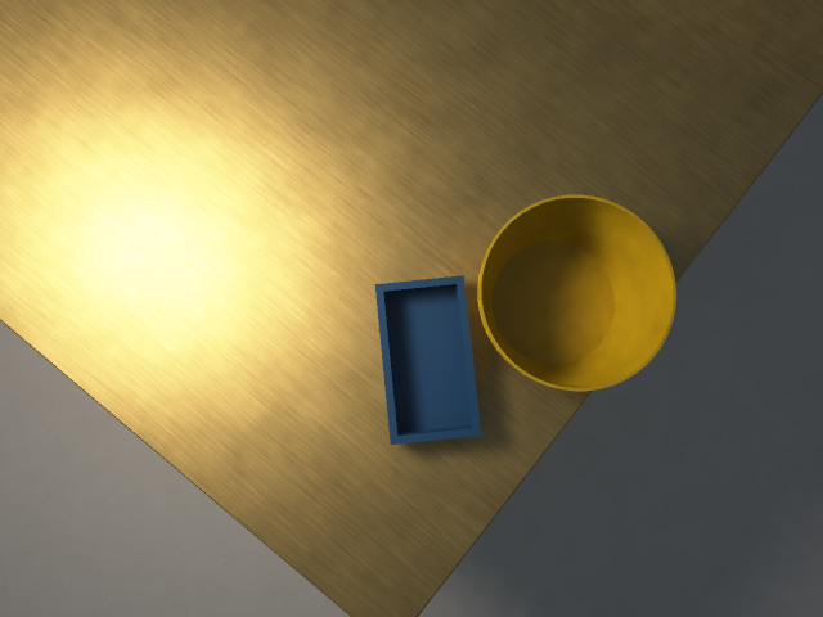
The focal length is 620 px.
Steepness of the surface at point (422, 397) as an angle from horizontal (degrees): 0°
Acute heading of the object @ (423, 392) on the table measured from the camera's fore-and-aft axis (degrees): 6°
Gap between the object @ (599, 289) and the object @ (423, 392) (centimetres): 1.5 centimeters
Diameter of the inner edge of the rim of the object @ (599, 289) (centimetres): 18.0 centimeters
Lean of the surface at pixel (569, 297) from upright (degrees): 90°
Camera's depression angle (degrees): 85°
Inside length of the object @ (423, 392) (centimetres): 15.0 centimeters
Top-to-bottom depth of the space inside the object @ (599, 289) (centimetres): 9.8 centimeters
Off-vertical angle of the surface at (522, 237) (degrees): 18°
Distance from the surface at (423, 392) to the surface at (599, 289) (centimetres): 22.4 centimeters
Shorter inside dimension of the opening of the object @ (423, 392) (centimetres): 7.7 centimeters
